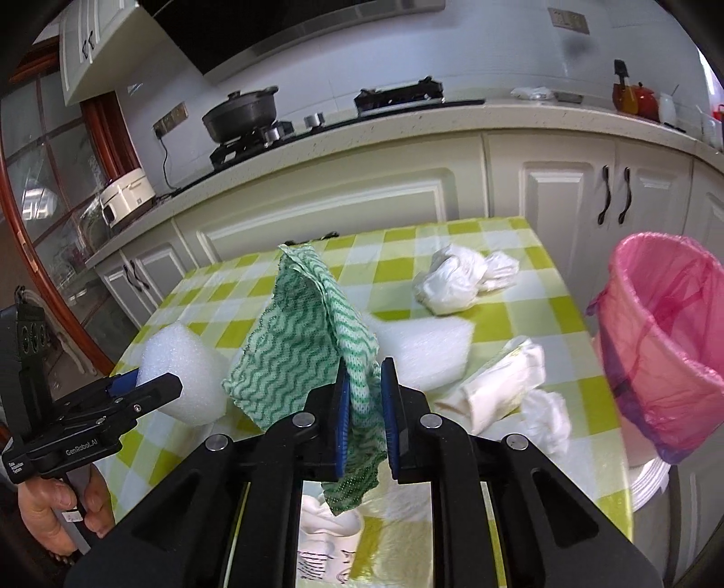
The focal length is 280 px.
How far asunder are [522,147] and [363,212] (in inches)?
12.96

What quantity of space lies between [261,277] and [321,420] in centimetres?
46.1

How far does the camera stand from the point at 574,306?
0.26 m

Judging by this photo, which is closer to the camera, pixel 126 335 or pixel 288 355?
pixel 288 355

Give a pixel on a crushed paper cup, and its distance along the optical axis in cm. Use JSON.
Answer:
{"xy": [326, 534], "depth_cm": 12.2}

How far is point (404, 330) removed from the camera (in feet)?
0.65

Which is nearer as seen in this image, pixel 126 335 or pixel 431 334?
pixel 431 334

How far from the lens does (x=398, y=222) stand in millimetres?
524

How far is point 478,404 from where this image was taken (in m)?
0.17

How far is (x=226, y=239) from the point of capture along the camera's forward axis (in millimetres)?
619

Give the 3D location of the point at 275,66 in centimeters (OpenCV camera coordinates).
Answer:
(-33.7, -88.7, 74.9)

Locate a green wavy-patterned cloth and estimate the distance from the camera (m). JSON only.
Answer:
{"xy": [308, 344], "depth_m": 0.146}

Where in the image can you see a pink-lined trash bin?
[665, 339]

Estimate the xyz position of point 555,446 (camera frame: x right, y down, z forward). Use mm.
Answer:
(132, 101, 137)

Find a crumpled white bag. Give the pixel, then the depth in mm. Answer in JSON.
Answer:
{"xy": [457, 281], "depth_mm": 264}

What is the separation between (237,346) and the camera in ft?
1.19

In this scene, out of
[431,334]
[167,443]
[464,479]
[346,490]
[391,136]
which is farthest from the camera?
[391,136]

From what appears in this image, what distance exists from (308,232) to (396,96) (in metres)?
0.39

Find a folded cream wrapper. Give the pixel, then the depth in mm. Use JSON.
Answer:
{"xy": [502, 385], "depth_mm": 176}

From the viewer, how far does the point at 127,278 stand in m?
0.80

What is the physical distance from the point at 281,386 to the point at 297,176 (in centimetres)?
45.0

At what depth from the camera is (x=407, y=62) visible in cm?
69.9
